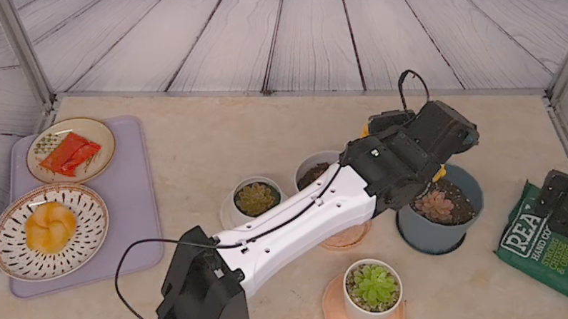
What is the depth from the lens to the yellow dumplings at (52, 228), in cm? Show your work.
Edge pixels: (52, 201), (52, 254)
Physical span ≈ 9.7 cm
Span in the image = 254 − 201 = 53 px
Focal length ≈ 540 px
Depth = focal length × physical span ÷ span in the image = 540 × 9.7 ÷ 53 = 98.8 cm
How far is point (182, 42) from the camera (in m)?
1.163
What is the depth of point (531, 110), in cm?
121.0
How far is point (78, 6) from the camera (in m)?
1.092
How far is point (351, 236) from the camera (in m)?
0.994
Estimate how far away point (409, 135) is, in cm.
64.8
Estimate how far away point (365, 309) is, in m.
0.819
